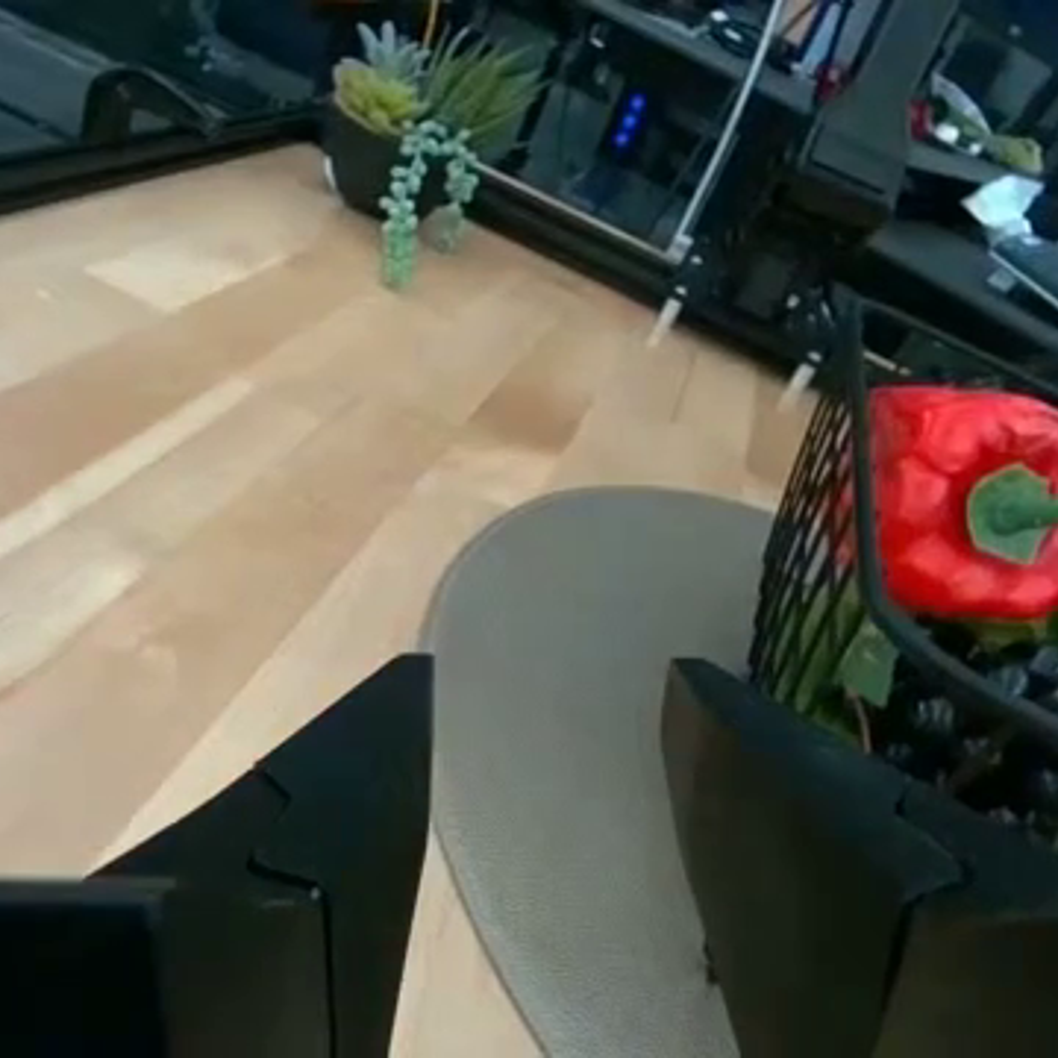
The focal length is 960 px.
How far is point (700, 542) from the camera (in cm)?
46.2
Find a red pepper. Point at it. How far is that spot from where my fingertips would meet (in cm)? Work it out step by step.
Where the fingertips would meet: at (555, 706), depth ~ 11.0 cm
Red pepper: at (991, 468), depth ~ 27.4 cm
Ahead = object depth - fingertip depth = 27.4 - 11.0 = 16.4 cm
Right of the fingertips ~ 14.2 cm
Down from the fingertips ~ -4.0 cm
Straight-line distance = sqrt(ahead**2 + right**2 + down**2) = sqrt(16.4**2 + 14.2**2 + (-4.0)**2) = 22.1 cm
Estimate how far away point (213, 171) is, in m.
0.626
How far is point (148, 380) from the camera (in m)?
0.398
